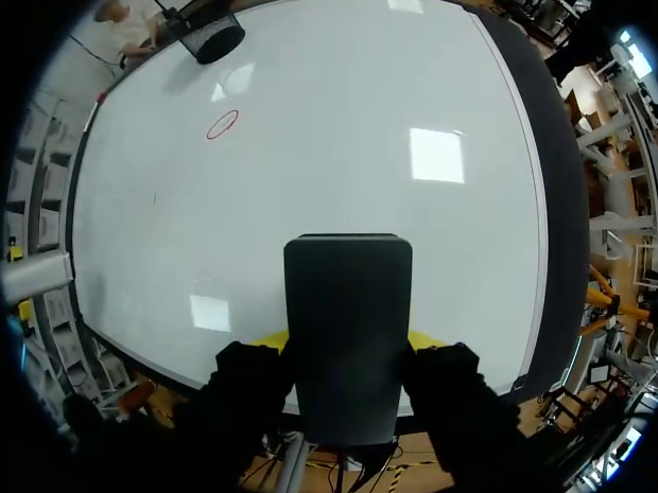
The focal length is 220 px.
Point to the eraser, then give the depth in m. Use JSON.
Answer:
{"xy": [348, 310], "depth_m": 0.076}

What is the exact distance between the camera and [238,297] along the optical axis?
0.196 m

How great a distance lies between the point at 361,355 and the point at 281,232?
13.4 centimetres

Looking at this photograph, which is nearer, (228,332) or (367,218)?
(367,218)

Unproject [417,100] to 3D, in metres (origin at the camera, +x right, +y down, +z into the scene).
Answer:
(0.083, -0.143, 0.170)

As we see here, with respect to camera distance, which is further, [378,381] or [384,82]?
[384,82]

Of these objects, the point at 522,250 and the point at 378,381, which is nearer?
the point at 378,381

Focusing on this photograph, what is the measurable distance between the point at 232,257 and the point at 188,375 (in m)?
0.184

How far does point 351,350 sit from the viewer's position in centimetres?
7.8

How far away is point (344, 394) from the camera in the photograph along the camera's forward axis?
0.080m

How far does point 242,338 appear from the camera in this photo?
198 millimetres

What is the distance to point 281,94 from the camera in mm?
187

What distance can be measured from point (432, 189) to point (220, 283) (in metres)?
0.214

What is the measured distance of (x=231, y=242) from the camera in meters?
0.196

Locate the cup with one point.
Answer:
(208, 33)

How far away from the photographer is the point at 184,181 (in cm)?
20.3

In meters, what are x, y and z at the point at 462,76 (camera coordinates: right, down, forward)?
(0.145, -0.192, 0.162)

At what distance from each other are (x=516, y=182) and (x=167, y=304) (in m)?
0.409

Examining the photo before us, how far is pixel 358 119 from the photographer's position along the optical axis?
0.584ft
